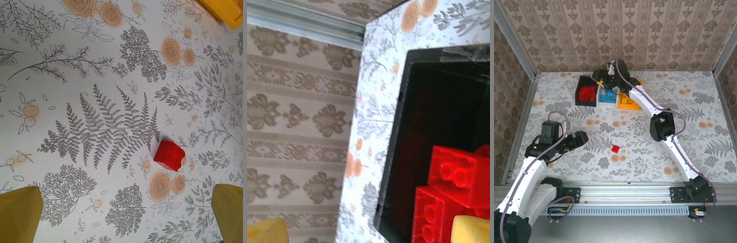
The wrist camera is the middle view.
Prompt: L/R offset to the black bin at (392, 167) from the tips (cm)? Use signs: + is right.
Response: +1.9

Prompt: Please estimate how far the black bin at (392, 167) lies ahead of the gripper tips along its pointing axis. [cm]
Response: 10.4

